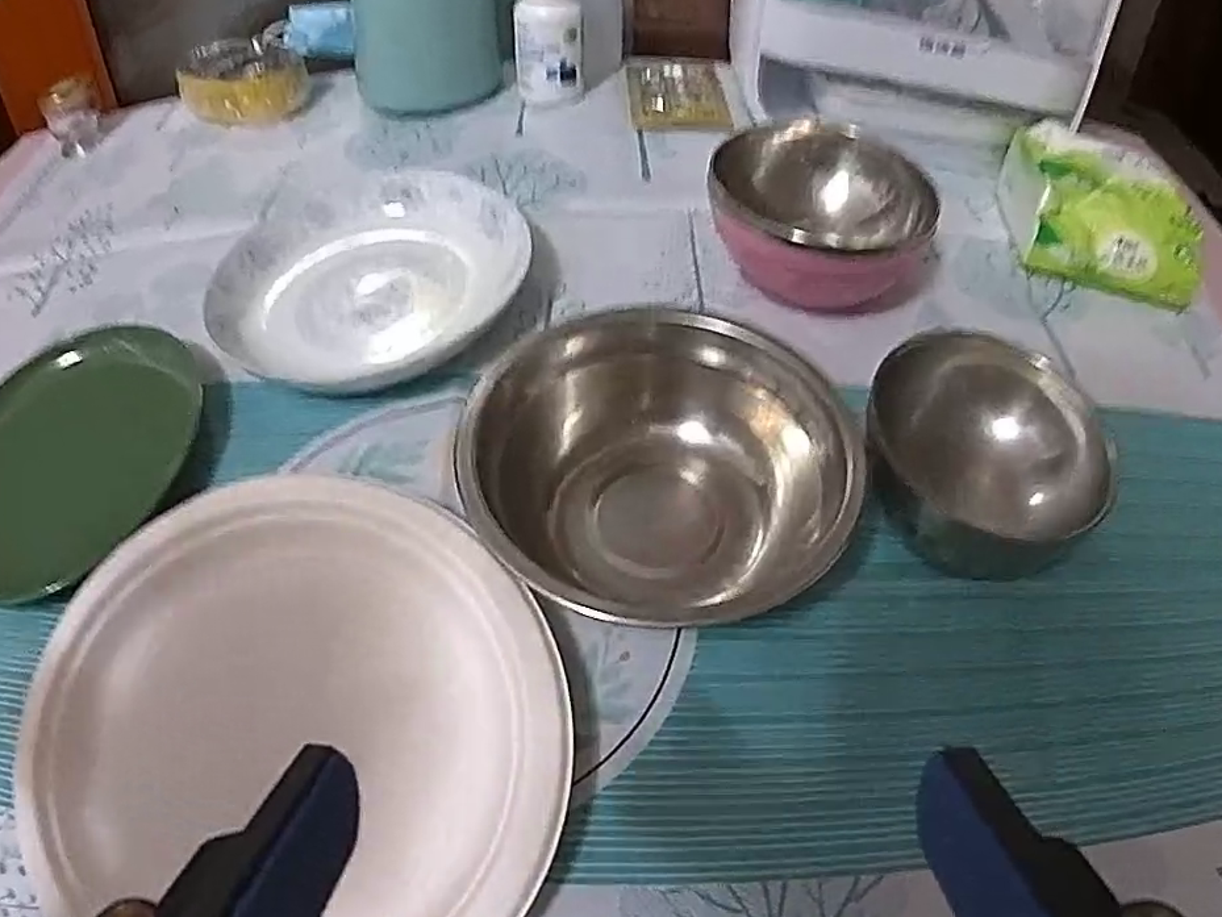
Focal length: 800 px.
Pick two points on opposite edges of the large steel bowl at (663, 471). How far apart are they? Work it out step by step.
True size ≈ 15.0 cm
Opposite edges: (467, 405), (855, 528)
Apparent size = √((855 − 467)² + (528 − 405)²) = 407 px
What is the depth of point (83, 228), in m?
0.459
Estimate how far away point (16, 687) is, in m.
0.273
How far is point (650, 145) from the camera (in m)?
0.506
